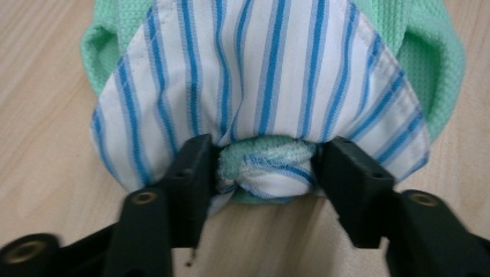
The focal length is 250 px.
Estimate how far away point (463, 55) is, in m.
0.093
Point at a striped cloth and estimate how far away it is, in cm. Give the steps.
Position in the image: (240, 69)
Endpoints: (99, 97), (410, 84)
Apparent size = sqrt((410 - 99)^2 + (97 - 84)^2) = 311 px
Physical size: about 10.6 cm
Distance from the camera = focal length * physical size / apparent size = 250 * 10.6 / 311 = 8.5 cm
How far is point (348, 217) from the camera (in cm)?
7.5
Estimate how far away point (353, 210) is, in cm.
7.2
